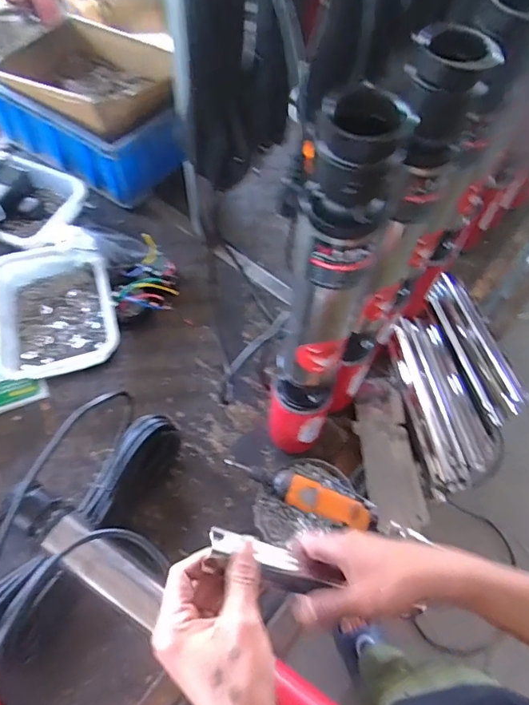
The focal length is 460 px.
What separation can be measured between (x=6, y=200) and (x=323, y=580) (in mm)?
853

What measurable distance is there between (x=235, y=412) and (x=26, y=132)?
0.804 m

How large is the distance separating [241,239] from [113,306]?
10.63 inches

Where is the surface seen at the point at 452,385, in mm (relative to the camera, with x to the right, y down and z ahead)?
(317, 55, 784)

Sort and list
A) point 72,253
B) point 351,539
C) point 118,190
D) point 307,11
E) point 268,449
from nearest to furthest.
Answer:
point 351,539 < point 307,11 < point 268,449 < point 72,253 < point 118,190

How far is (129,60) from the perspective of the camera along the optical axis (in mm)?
1087

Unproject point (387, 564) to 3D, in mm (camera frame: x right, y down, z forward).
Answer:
(104, 180, 392)

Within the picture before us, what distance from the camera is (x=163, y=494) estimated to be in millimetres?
686

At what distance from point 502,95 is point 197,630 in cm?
50.3

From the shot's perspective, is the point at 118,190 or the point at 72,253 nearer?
the point at 72,253

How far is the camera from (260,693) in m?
0.311

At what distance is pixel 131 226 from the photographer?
92.3 cm

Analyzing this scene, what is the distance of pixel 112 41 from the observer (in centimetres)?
106.5

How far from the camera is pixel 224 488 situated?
0.702 m

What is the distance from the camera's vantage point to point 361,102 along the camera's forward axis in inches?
11.61

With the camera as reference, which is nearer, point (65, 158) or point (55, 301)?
point (55, 301)

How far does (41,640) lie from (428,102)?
0.710 m

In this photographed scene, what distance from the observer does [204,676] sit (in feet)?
1.030

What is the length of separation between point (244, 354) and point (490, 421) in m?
0.447

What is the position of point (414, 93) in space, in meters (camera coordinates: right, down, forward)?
(0.106, -0.183, 0.330)

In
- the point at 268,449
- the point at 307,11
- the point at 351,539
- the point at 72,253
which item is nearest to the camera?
the point at 351,539

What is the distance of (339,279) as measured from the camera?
0.359m

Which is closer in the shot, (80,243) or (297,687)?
(297,687)
